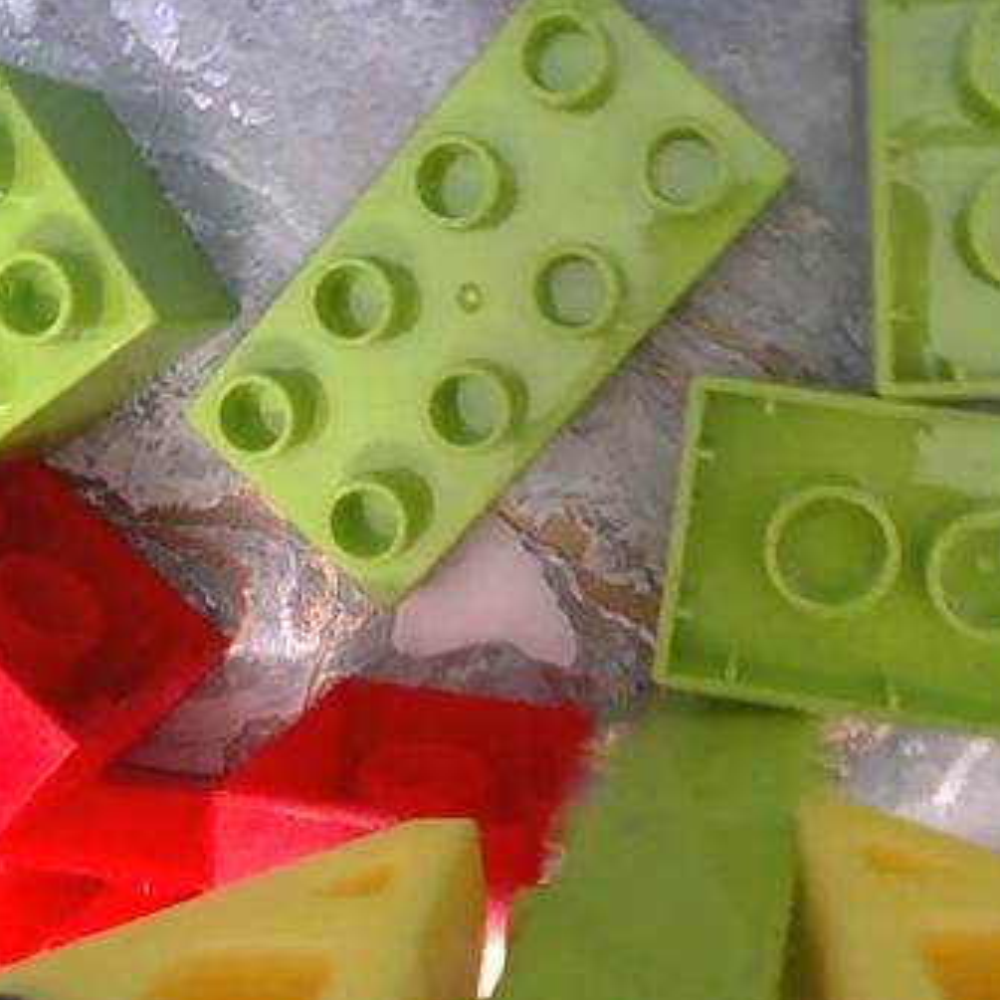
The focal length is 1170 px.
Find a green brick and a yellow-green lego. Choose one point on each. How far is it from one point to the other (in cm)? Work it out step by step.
Green brick: pixel (1, 267), depth ≈ 11.4 cm
Yellow-green lego: pixel (580, 177), depth ≈ 11.7 cm
Offset in the image plane ≈ 5.7 cm
Depth offset = 11.7 − 11.4 = 0.3 cm
Distance = √(offset in the image plane² + depth offset²) = √(5.7² + 0.3²) = 5.7 cm
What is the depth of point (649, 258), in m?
0.117
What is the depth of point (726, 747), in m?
0.111
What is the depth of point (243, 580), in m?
0.138
